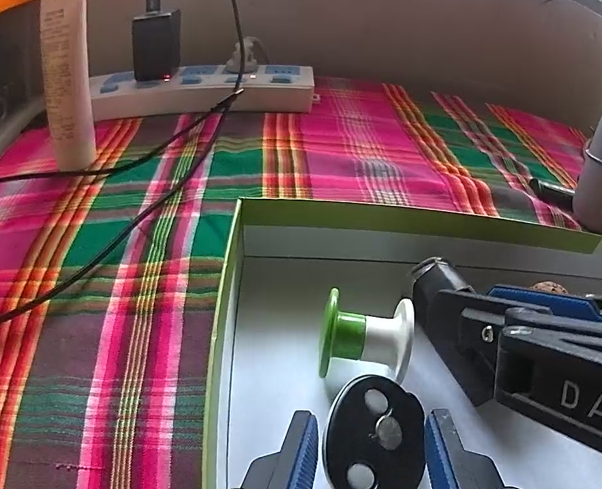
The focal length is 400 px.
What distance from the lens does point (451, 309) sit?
139 mm

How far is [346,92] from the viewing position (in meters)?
0.41

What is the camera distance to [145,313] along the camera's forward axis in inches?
6.71

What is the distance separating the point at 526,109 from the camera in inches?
20.36

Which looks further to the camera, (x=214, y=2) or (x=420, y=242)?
(x=214, y=2)

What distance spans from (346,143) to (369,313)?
172 millimetres

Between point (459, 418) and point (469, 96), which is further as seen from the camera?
point (469, 96)

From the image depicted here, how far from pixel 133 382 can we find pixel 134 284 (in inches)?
2.12

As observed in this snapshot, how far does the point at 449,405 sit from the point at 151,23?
372 millimetres

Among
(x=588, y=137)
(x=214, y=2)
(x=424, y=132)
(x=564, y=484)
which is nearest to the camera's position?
(x=564, y=484)

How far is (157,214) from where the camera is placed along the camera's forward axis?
0.23 meters

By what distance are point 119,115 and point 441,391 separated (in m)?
0.35

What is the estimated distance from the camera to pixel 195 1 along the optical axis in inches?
16.29

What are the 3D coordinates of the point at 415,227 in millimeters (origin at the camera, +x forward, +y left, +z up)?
(187, -54, 9)

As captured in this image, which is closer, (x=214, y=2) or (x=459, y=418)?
(x=459, y=418)

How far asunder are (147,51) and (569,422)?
0.40 m

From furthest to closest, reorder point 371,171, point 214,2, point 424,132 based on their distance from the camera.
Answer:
point 214,2 → point 424,132 → point 371,171

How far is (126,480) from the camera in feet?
0.37

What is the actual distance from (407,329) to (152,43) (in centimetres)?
33.9

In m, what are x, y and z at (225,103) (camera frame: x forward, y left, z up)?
(0.310, 0.064, 0.115)

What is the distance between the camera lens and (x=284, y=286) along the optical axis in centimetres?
18.3

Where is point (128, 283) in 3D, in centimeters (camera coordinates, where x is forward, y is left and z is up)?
(18.3, 8.4, -1.6)

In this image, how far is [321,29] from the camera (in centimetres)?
45.2
